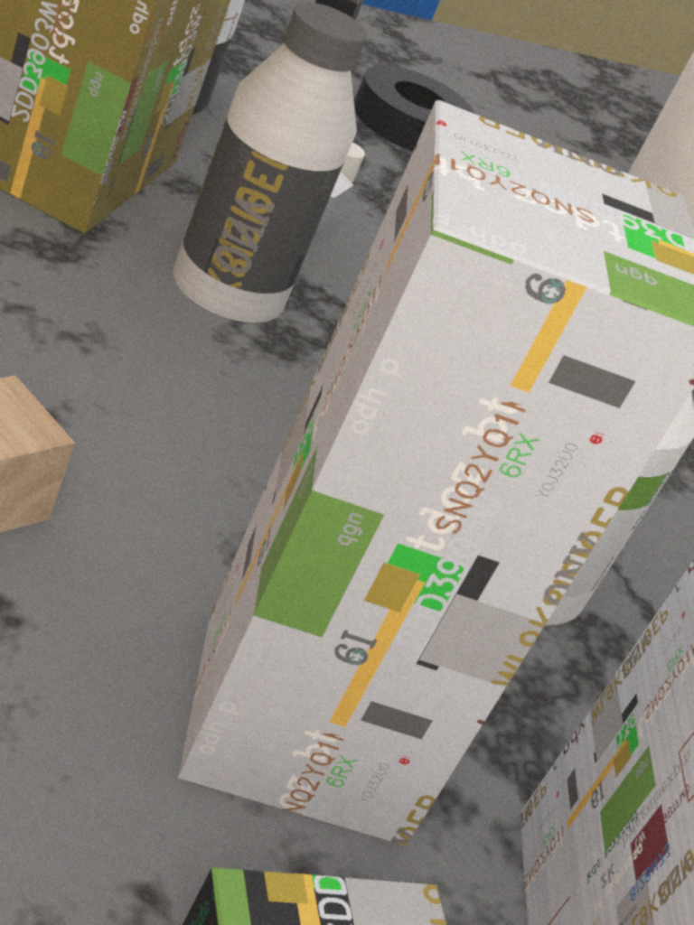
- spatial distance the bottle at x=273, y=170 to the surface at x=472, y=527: 26.2 cm
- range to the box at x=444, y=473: 35.8 cm
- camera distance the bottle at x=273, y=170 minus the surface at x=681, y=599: 18.4 cm
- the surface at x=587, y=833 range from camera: 41.1 cm
